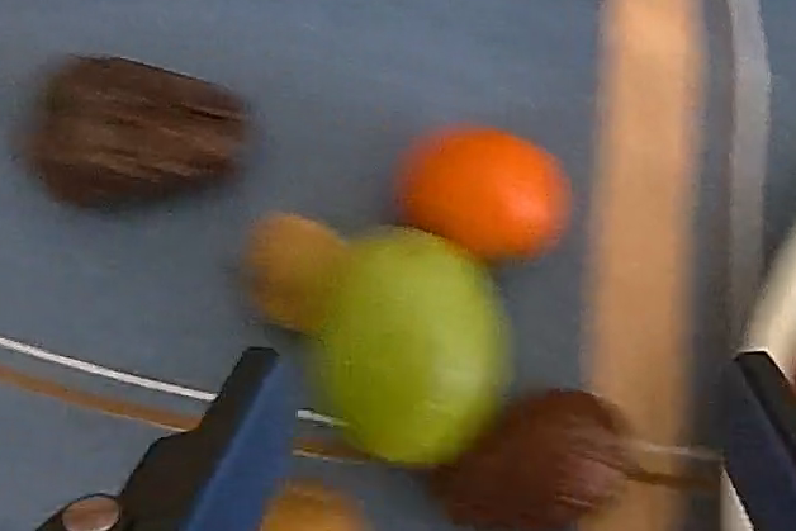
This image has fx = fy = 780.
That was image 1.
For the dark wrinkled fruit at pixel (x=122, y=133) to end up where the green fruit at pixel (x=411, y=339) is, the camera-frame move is 68 millimetres to the right, 41 millimetres down and 11 millimetres back.
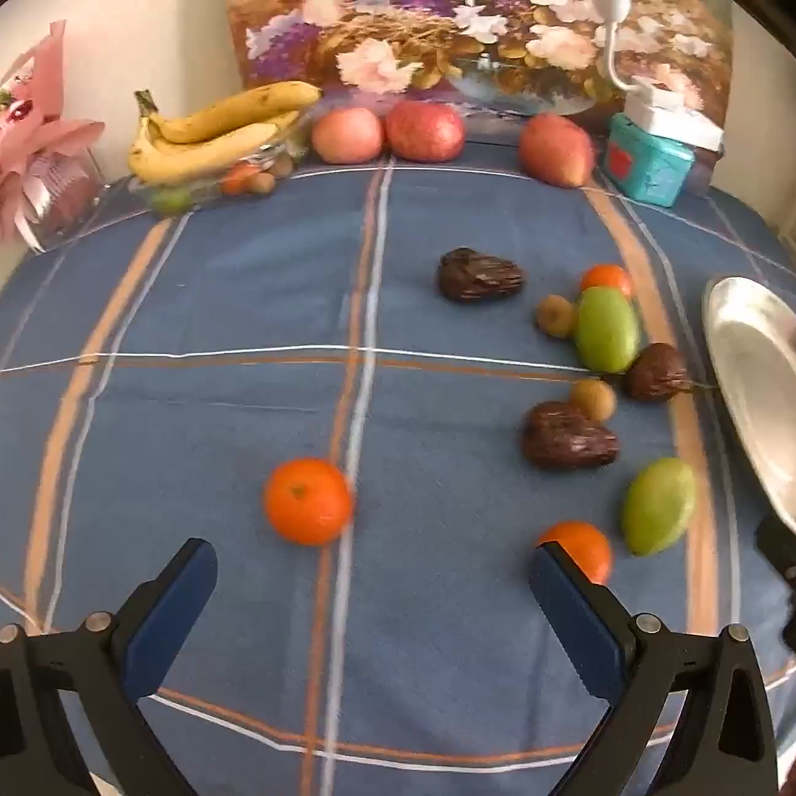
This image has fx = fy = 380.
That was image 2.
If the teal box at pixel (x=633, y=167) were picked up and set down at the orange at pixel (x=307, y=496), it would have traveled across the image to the left.
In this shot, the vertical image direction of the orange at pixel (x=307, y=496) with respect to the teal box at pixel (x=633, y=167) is down.
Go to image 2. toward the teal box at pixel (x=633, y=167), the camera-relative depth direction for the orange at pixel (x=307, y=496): farther
